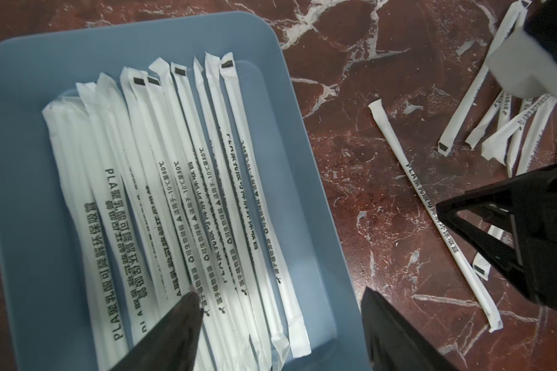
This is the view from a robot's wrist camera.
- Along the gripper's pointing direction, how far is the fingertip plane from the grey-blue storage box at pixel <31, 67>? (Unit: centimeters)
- Around 9.1cm.
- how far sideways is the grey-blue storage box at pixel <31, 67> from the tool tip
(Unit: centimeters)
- Left: 16.1cm.
